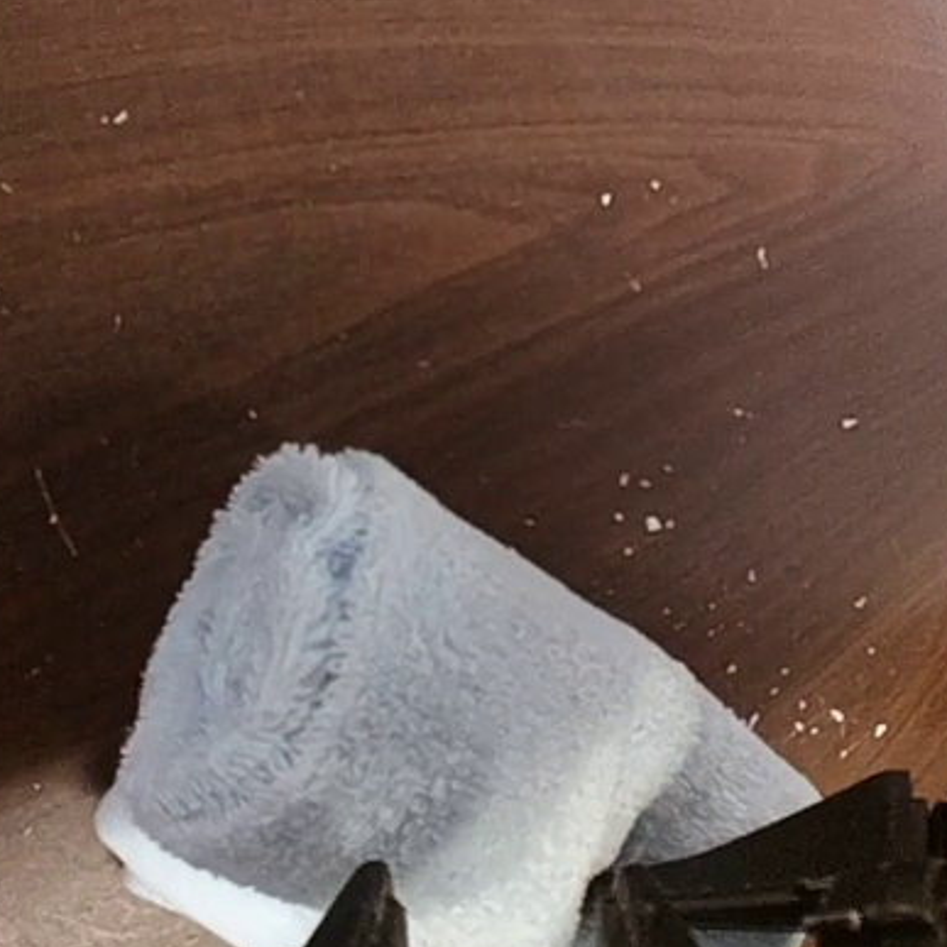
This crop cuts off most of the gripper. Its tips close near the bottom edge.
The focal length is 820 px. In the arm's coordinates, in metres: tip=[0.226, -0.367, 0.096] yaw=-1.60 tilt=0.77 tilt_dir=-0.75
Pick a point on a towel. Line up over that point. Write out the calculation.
Towel: pixel (382, 688)
Going straight down, the gripper lands at: (384, 832)
Offset right in the image ≈ -0.001 m
Offset up in the image ≈ 0.024 m
Image right, in the arm's axes = (cos(yaw), sin(yaw)) = (cos(-1.60), sin(-1.60)) = (-0.029, -1.000)
Image up, in the arm's axes = (-sin(yaw), cos(yaw)) = (1.000, -0.029)
Move = offset right * image right + offset up * image up = -0.001 * (-0.029, -1.000) + 0.024 * (1.000, -0.029) = (0.024, 0.000) m
Goal = tip + move = (0.226, -0.367) + (0.024, 0.000) = (0.250, -0.367) m
Distance to move = sqrt(0.024^2 + 0.000^2) = 0.024 m
Lined up before moving (within 0.02 m)? 0.024 >= 0.02, so no
